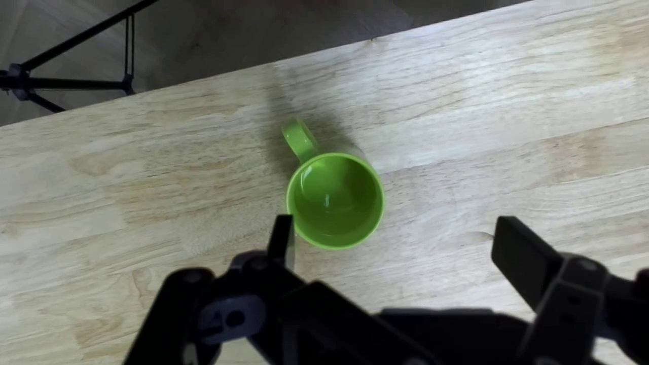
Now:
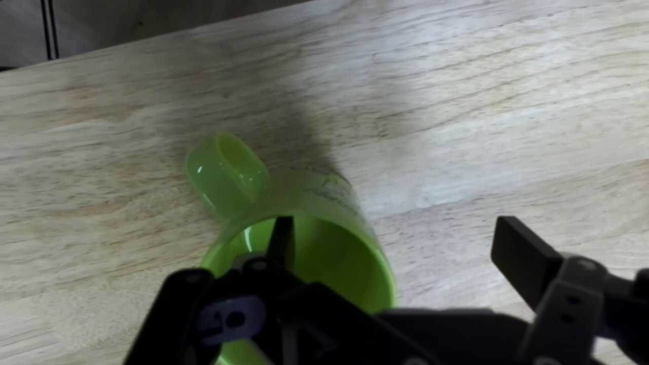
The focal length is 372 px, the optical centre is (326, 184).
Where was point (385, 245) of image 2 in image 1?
[384, 191]
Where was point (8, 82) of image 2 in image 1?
[172, 92]
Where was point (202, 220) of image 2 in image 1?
[273, 174]
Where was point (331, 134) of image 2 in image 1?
[352, 122]
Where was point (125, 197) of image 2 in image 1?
[230, 159]
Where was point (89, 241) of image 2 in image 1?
[207, 185]
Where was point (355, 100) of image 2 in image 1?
[366, 102]
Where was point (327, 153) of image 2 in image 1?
[350, 133]
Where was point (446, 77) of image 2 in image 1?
[420, 88]
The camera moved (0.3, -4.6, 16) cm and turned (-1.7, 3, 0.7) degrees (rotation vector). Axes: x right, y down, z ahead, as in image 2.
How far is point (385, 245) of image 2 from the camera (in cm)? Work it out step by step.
Match in image 1: (384, 191)
Lens distortion: small
Without the rotation = (384, 191) rotated by (1.7, -3, -0.7) degrees = (364, 179)
Shift in y = 179 - 245 = -66 px
Pixels from centre = 179 - 184 = -5 px
Depth = (focal length × move down - pixels from centre × move ahead) / shift = (372 × (-4.6) - (-5) × 16) / (-66) = (-1711.2 - (-80)) / (-66) = -1631.2 / (-66) = 24.7 cm
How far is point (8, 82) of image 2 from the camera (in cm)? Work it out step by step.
Match in image 1: (172, 92)
Lens distortion: small
Without the rotation = (172, 92) rotated by (1.7, -3, -0.7) degrees = (146, 80)
Shift in x = 146 - 8 = 138 px
Pixels from centre = 146 - 326 = -180 px
Depth = (focal length × move right - pixels from centre × move ahead) / shift = (372 × 0.3 - (-180) × 16) / 138 = (111.6 - (-2880)) / 138 = 2991.6 / 138 = 21.7 cm
